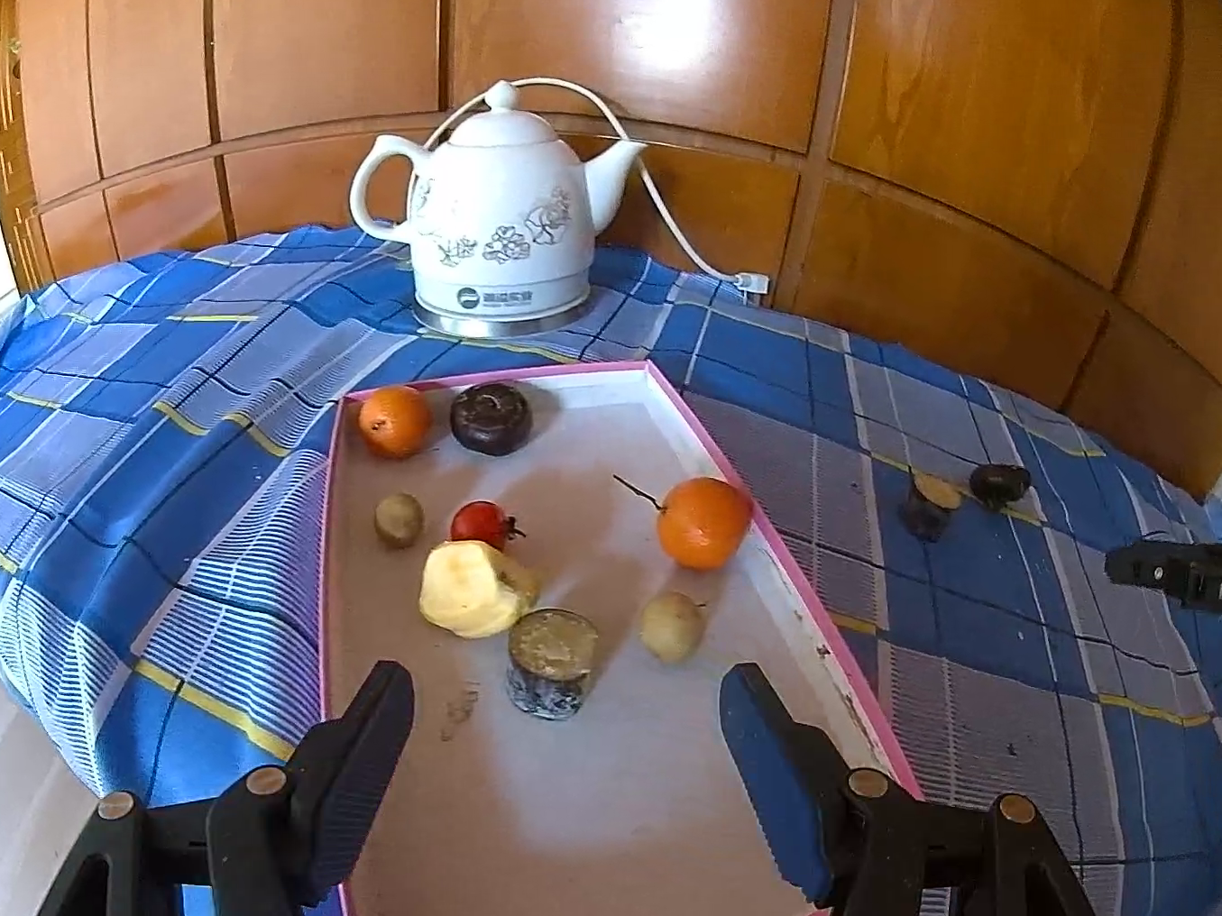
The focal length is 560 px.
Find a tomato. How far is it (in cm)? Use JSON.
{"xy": [476, 522], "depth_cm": 23.7}
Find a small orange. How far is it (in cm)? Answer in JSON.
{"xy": [396, 416], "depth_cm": 27.6}
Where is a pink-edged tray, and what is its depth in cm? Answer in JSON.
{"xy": [541, 872], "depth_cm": 15.7}
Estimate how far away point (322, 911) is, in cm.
13.0
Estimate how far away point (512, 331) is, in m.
0.411
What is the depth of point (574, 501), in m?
0.280
